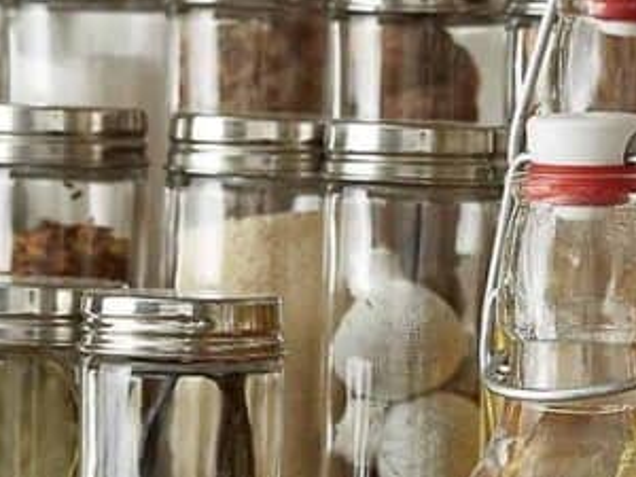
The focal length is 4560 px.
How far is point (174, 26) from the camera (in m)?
1.192
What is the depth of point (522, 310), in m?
1.020
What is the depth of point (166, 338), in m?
1.053
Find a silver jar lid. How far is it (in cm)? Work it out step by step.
Position in the image: (185, 329)
Opposite edges: (83, 319), (278, 336)
Apparent span = √((278 - 83)² + (336 - 319)²) = 196 px
Actual span ≈ 4.5 cm
Depth = focal length · actual span / apparent span = 4560 · 4.5 / 196 = 104.7 cm
